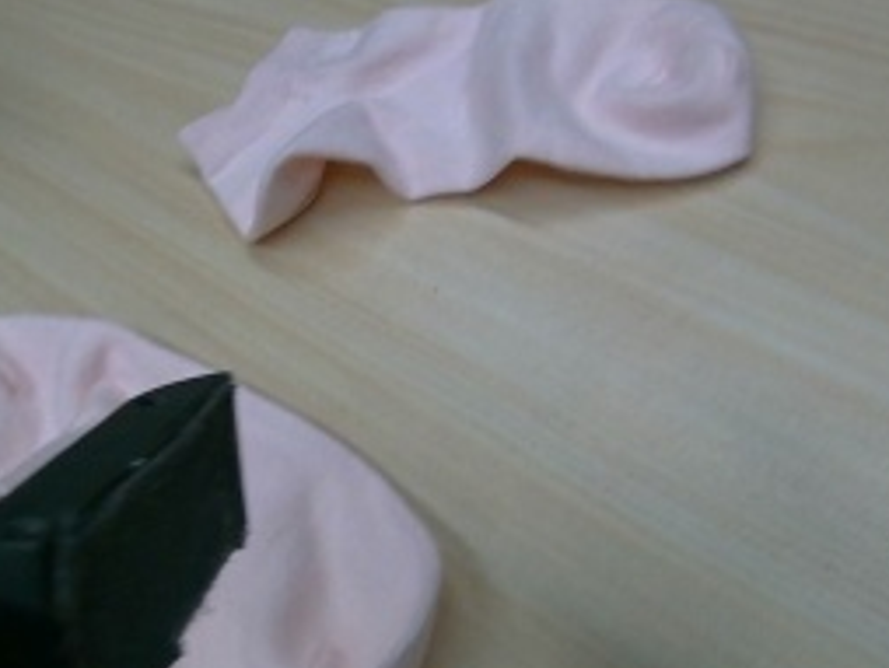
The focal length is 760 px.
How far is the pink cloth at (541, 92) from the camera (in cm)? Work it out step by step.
True size ≈ 17.7 cm
Edge pixels: (187, 144), (752, 62)
Size in pixels = √((752 − 187)² + (144 − 62)²) = 571 px
Depth = focal length × true size / size in pixels = 760 × 17.7 / 571 = 23.6 cm
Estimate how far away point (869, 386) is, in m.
0.172
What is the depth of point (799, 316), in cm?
18.4
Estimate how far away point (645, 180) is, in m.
0.214
